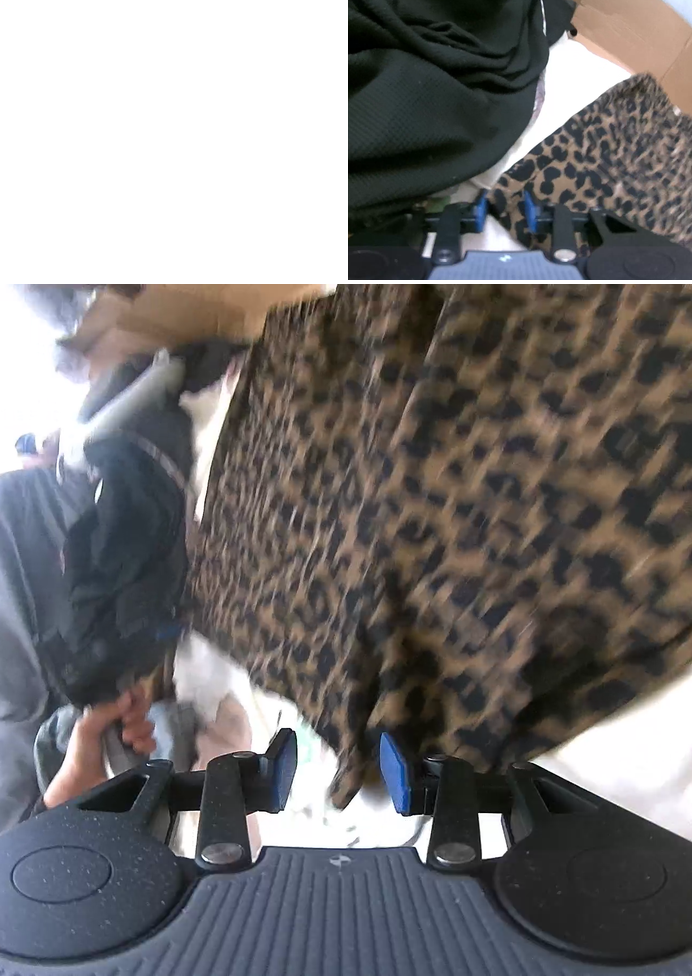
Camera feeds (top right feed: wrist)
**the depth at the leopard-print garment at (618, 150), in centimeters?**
It's 22.8cm away.

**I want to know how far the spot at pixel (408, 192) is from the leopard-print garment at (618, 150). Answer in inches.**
They're about 8.7in apart.

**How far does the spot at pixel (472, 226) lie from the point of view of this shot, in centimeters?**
Estimated at 9.0cm.

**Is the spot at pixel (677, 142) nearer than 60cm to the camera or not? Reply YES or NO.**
YES.

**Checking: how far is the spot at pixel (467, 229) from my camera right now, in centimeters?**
I'd estimate 9.0cm.

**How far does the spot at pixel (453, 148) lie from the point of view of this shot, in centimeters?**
It's roughly 12.7cm from the lens.

